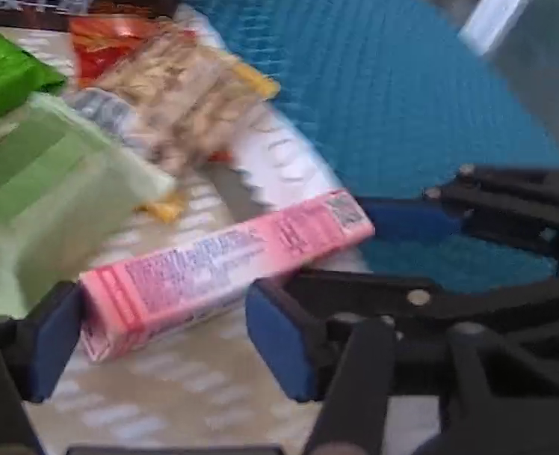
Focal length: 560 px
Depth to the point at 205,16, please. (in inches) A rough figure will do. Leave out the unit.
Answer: 13
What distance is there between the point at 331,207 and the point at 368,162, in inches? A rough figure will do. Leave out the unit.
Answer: 4
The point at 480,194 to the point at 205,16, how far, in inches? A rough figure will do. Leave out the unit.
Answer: 8
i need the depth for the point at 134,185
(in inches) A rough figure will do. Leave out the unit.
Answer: 8
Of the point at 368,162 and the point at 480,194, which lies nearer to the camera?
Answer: point at 480,194
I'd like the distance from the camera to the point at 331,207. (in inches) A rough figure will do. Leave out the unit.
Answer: 8
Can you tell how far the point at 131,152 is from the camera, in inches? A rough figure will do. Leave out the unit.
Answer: 8
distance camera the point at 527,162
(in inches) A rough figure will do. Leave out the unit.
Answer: 16
